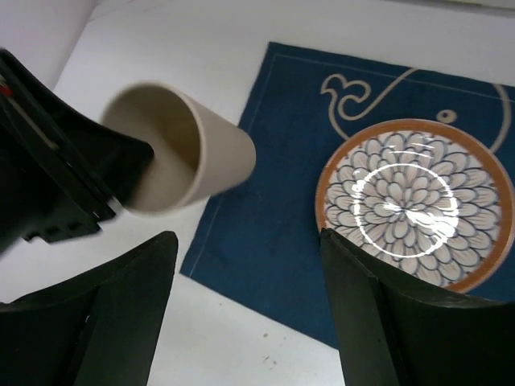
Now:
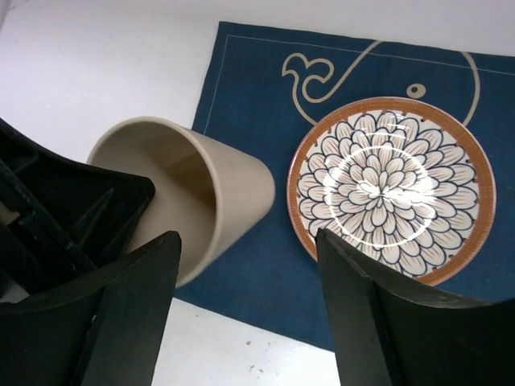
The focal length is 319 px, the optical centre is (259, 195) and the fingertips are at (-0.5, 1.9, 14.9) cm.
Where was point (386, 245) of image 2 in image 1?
[405, 256]
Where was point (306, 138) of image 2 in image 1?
[338, 151]
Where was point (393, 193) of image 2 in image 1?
[416, 208]
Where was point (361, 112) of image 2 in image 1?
[392, 132]
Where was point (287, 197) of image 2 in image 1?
[315, 202]
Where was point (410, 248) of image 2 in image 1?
[428, 261]
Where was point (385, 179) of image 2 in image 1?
[409, 195]
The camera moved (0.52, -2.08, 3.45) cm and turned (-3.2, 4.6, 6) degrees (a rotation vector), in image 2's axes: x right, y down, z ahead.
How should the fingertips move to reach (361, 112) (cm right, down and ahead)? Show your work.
Match in image 1: (392, 132)
Lens distortion: small
Without the rotation = (392, 132) rotated by (3.2, -4.6, -6) degrees = (356, 103)
Shift in y = 103 - 112 = -9 px, too small to triangulate
Depth ≈ 35.1 cm
Right of the camera ≈ 11.4 cm
Down from the camera ≈ -9.1 cm
From the fingertips = (right, down, depth) - fingertips = (11.4, -9.1, 35.1) - (-0.5, 1.9, 14.9) = (11.9, -11.0, 20.2) cm
Between the fingers? no
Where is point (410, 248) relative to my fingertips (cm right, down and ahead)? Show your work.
Match in image 1: (428, 261)
Lens distortion: small
Without the rotation = (428, 261) rotated by (3.2, -4.6, -6) degrees = (400, 225)
Shift in y = 225 - 248 = -23 px
Pixels from centre = 225 - 195 = 30 px
Depth = (focal length × move down - pixels from centre × move ahead) / shift = (319 × (-2.08) - 30 × 3.45) / (-23) = (-663.52 - 103.5) / (-23) = -767.02 / (-23) = 33.3 cm
Right of the camera ≈ 16.0 cm
Down from the camera ≈ 5.6 cm
From the fingertips = (right, down, depth) - fingertips = (16.0, 5.6, 33.3) - (-0.5, 1.9, 14.9) = (16.5, 3.7, 18.4) cm
Between the fingers? no
